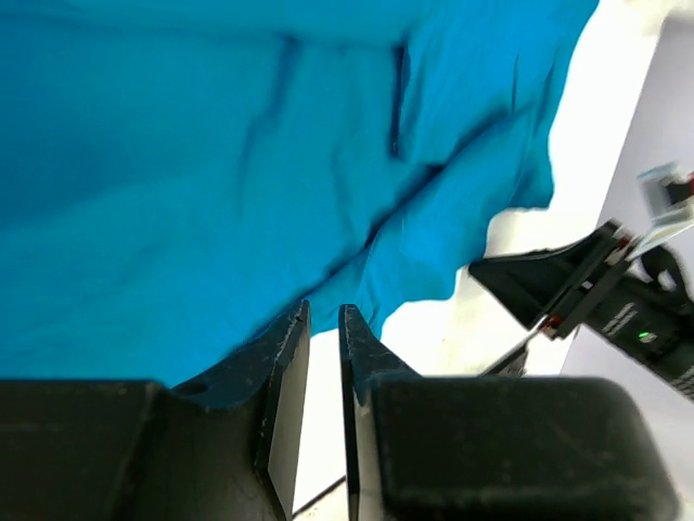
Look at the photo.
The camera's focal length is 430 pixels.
<question>gap between jaw tips and the cloth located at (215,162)? Use millimeters. Digits only.</question>
<answer>102</answer>
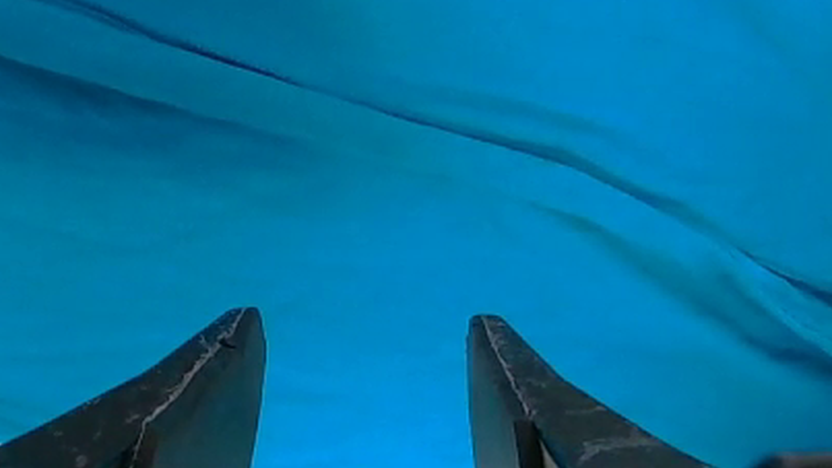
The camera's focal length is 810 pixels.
<question>gap between jaw tips and the pinched teal cloth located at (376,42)? Use millimeters. Digits only.</question>
<answer>71</answer>
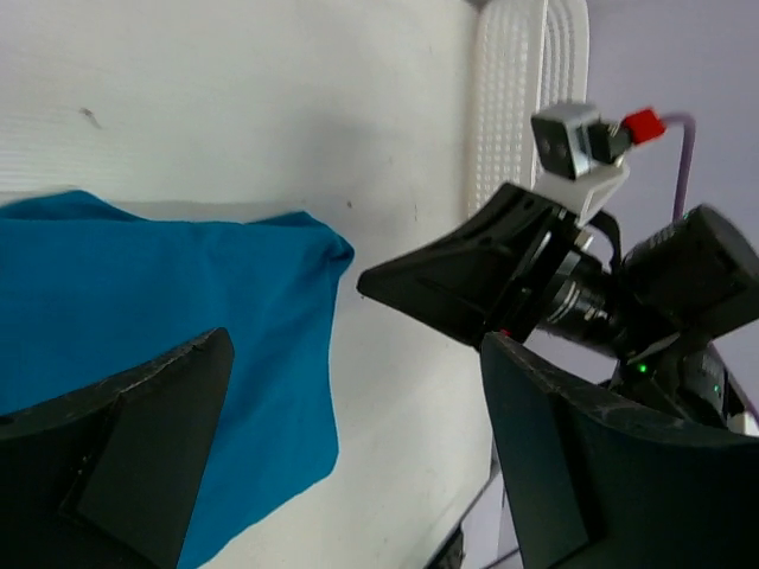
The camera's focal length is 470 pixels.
<question>gap between jaw tips and the cloth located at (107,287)? Use millimeters. Digits only.</question>
<answer>138</answer>
